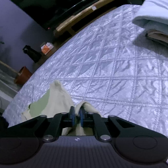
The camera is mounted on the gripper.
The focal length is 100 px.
How much distance separates the camera from the wooden bench at (77, 19), in centimetres? Format: JSON
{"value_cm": 74.7}
How much distance separates the camera from the spot at pixel (9, 90), in centimetres? Format: JSON
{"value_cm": 98.9}
How much distance separates the camera from the brown pot at (23, 75), in centimetres? Format: JSON
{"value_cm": 91.5}
How much distance separates the camera from the quilted silver bed cover at (116, 77), in centimetres? Format: JSON
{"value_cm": 18.4}
